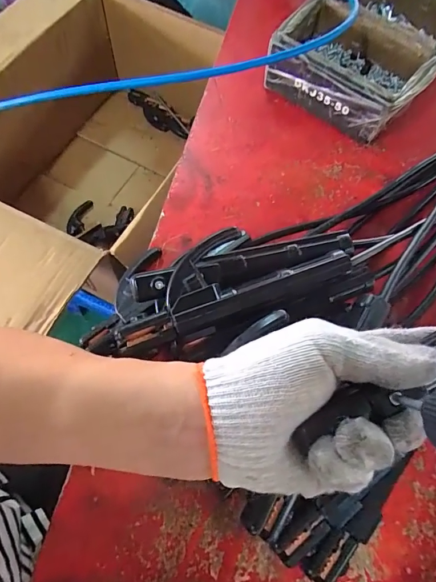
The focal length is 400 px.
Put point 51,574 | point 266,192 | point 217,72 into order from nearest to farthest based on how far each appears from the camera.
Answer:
1. point 51,574
2. point 217,72
3. point 266,192

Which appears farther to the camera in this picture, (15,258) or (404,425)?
(15,258)

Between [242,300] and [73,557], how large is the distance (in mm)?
246

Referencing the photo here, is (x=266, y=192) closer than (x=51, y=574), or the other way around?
(x=51, y=574)

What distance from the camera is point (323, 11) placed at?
1.782 feet

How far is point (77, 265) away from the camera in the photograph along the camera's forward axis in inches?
20.01

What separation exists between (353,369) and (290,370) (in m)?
0.037

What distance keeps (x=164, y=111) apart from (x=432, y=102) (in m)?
0.548

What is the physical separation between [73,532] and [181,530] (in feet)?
0.289

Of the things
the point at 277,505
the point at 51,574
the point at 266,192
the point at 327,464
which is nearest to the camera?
the point at 327,464

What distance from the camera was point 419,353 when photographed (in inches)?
8.36

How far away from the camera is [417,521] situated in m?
0.341

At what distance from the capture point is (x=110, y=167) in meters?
0.851

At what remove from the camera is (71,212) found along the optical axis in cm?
78.3

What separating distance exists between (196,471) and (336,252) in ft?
0.691

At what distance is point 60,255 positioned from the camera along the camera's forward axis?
0.512m

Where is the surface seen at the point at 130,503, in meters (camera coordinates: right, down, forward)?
(-0.074, 0.180, 0.333)

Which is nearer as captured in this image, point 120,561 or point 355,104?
point 120,561

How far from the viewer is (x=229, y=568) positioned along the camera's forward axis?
320 mm

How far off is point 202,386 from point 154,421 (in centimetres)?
3.6

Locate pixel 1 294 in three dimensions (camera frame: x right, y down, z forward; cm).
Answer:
(-27.4, 0.4, 49.5)

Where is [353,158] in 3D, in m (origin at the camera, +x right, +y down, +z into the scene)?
(0.171, -0.167, 0.504)

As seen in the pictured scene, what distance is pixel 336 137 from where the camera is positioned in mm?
519
